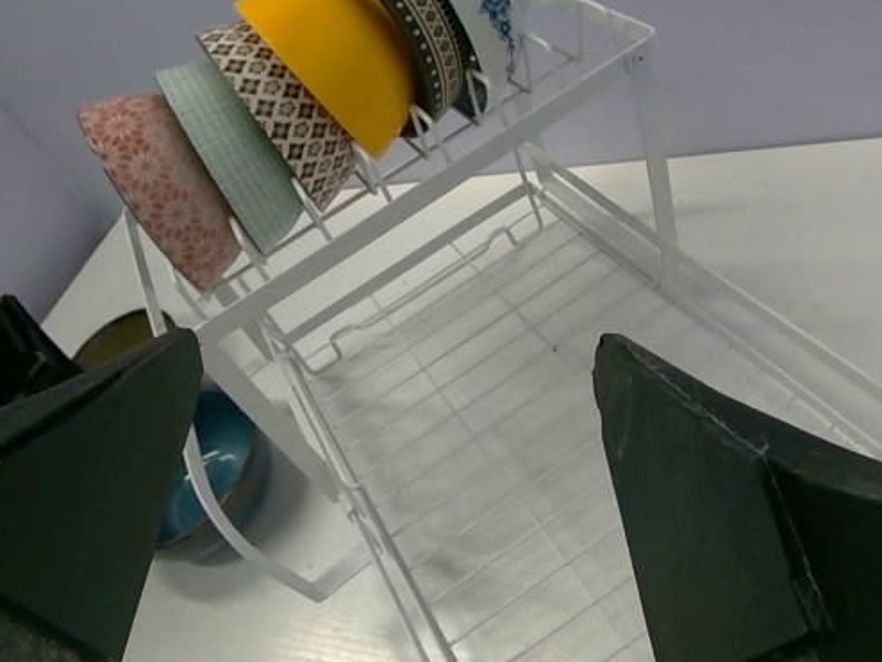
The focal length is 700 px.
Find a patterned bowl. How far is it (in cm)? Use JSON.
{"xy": [150, 163], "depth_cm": 32.9}
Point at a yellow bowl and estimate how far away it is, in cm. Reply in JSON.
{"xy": [341, 43], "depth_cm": 33.8}
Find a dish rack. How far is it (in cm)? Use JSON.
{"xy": [425, 323], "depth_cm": 62.7}
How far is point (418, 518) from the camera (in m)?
0.50
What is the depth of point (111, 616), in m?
0.11
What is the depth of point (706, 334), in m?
0.52
